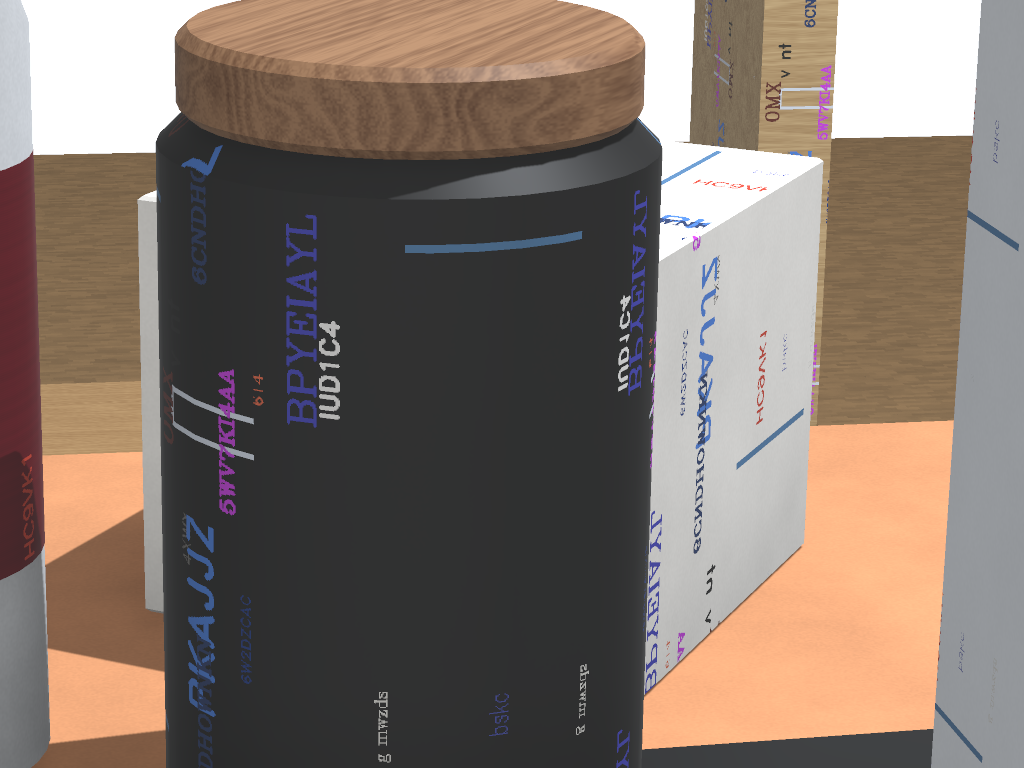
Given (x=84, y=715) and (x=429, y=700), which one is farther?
(x=84, y=715)

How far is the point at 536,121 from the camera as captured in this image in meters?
0.471

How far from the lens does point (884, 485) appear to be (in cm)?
71.9

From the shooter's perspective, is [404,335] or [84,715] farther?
[84,715]

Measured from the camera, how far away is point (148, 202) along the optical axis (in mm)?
602

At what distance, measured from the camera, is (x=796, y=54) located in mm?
2543

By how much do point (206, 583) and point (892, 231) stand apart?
409.6cm

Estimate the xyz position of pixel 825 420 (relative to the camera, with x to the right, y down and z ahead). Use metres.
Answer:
(0.384, 0.045, 3.612)

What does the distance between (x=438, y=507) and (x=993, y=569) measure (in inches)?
3.55

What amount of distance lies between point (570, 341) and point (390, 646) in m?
0.059

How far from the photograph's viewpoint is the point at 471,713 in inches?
19.40

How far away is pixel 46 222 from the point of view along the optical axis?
14.737 ft

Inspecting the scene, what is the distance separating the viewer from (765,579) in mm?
653

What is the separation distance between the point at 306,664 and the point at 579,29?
117 millimetres

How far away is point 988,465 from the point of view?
1.503 feet

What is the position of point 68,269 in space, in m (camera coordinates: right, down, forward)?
(-0.637, -0.164, 4.229)

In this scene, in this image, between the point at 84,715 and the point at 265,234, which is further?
the point at 84,715

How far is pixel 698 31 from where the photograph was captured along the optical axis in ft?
9.047

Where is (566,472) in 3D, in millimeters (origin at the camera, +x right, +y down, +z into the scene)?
(9, 15, 489)

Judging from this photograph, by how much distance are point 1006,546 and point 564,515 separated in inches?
3.06

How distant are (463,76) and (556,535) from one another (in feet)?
0.261
